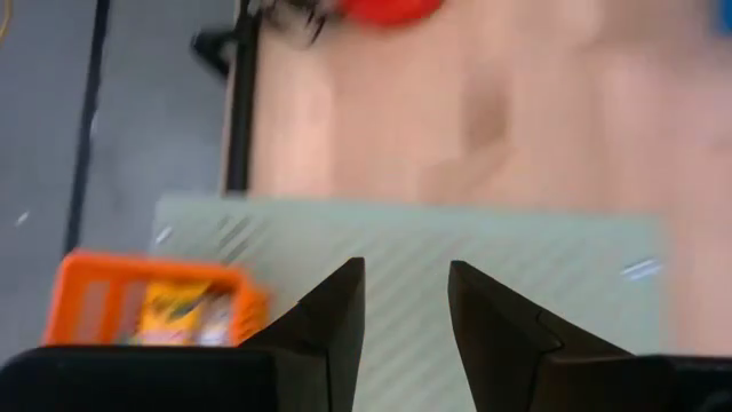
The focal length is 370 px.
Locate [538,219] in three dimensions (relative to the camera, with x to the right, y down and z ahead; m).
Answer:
(0.158, 0.009, 0.345)

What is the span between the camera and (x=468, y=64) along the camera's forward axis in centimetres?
38.2

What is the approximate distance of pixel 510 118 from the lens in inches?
14.35

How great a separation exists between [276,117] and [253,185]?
3.26 inches

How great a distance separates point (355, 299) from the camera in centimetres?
8.2

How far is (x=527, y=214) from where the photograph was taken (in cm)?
34.8

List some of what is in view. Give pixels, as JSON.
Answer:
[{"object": "orange slotted basket", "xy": [150, 300]}]

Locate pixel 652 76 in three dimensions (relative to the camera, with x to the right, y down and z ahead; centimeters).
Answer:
(26.3, -12.4, 34.1)

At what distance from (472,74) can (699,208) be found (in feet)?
0.769

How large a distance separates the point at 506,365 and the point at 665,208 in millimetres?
346

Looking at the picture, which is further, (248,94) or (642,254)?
(248,94)

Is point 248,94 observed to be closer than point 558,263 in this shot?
No

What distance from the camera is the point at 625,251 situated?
32.5cm

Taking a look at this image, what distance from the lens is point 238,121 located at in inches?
16.85

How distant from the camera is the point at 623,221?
328 mm

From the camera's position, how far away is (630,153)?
1.100 feet

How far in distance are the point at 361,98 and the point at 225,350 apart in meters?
0.390
